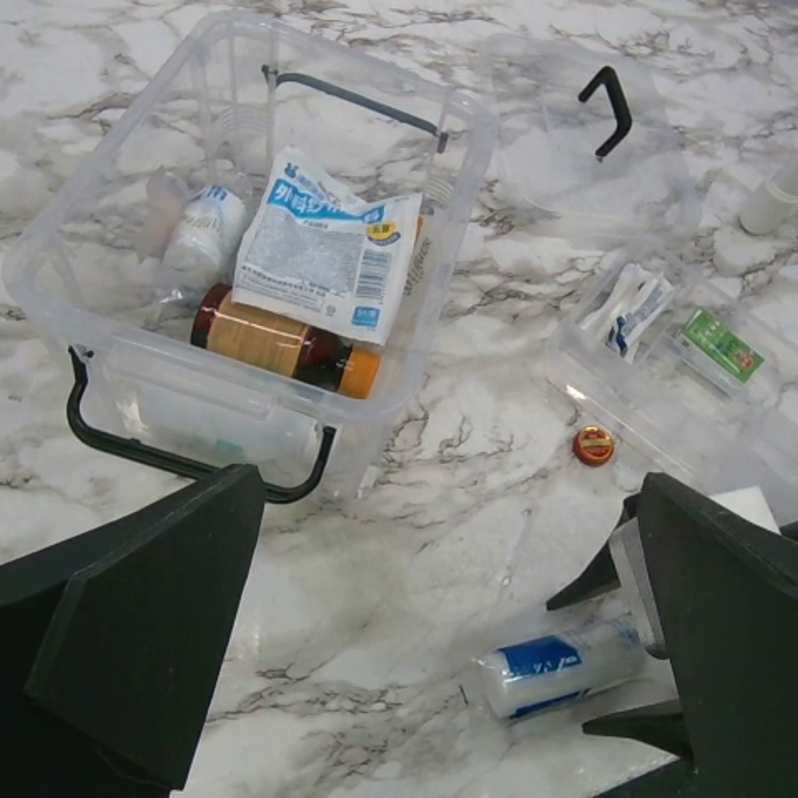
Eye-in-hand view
[request] Does reaching the small orange cap seen at (594, 444) with the camera take a longer move than reaching the black handle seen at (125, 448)?
[reply] Yes
[request] Is it accurate to tell a viewer of this photo that the black handle sits on the left side of the white printed packet seen at (325, 256)?
[reply] Yes
[request] Sweeping across the picture rightward, which of the black handle or the white printed packet seen at (325, 256) gets touched first?
[reply] The black handle
[request] Using the usual image convention with the origin at the top-left corner, which has a greater row index: the small orange cap seen at (594, 444) or the white printed packet seen at (325, 256)?
[reply] The small orange cap
[request] If crop_x is updated from the brown bottle seen at (246, 333)'s center x to the small orange cap seen at (594, 444)'s center x, does the crop move toward the right or left?
[reply] Right
[request] Suppose scene points in front of the lens get negative z values. Which object's z is the minimum of the two, the small orange cap seen at (594, 444) or the black handle?
[reply] The small orange cap
